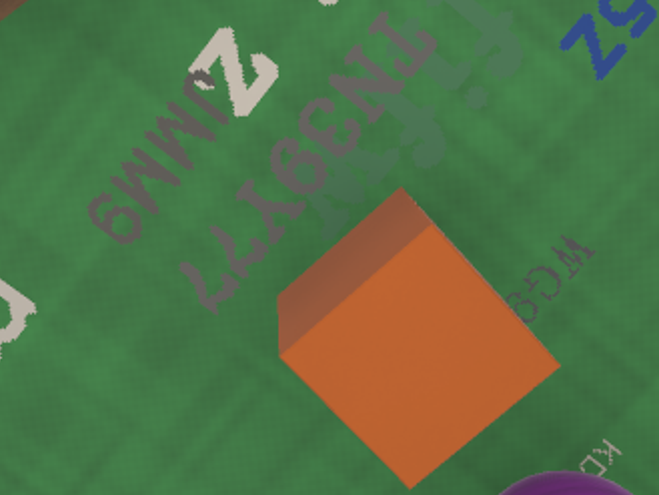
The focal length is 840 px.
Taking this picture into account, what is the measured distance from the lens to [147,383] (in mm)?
174

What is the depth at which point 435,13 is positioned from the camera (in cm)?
15.9

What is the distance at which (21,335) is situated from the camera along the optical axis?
0.169 m

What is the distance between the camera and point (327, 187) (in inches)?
6.53

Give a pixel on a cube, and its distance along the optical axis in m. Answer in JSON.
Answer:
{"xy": [407, 339], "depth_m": 0.139}

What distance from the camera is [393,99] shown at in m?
0.162

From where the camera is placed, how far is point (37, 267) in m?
0.166

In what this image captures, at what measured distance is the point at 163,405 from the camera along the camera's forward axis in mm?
175

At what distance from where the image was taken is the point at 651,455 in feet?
0.609
